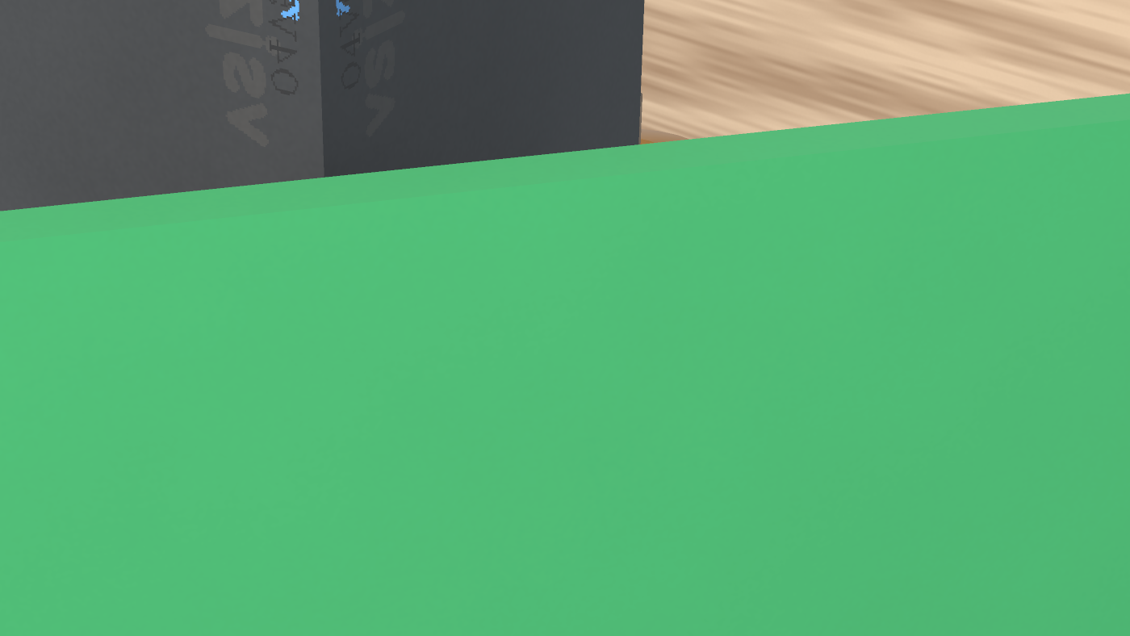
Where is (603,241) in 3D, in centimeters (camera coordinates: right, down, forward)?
(0.4, -0.8, 21.3)

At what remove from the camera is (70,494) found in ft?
0.678

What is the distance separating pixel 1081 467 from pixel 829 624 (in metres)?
0.035

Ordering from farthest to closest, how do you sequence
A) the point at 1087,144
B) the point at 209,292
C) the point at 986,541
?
the point at 986,541, the point at 1087,144, the point at 209,292

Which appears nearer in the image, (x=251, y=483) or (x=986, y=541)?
(x=251, y=483)

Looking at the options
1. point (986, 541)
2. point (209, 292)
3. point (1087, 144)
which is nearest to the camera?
point (209, 292)

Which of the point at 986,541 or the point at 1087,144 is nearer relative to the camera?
the point at 1087,144

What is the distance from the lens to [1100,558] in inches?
9.99

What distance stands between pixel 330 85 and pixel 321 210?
0.017m

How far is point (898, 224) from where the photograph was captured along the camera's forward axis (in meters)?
0.223

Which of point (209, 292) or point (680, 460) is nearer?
point (209, 292)

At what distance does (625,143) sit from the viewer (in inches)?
10.82

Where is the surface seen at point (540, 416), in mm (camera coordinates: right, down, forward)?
(-3, 10, 220)

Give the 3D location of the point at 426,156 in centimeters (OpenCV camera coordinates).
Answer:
(-1.5, -1.8, 23.2)

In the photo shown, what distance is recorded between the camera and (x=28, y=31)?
0.751 ft

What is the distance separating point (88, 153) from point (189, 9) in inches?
0.99

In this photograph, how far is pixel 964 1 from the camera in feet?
2.335

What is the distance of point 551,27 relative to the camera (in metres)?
0.250

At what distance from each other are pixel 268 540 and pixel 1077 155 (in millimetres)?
95

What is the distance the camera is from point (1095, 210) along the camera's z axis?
23.0 cm

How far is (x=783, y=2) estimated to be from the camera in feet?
2.508

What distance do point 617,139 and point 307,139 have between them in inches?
2.63

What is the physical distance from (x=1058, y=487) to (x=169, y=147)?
0.359ft
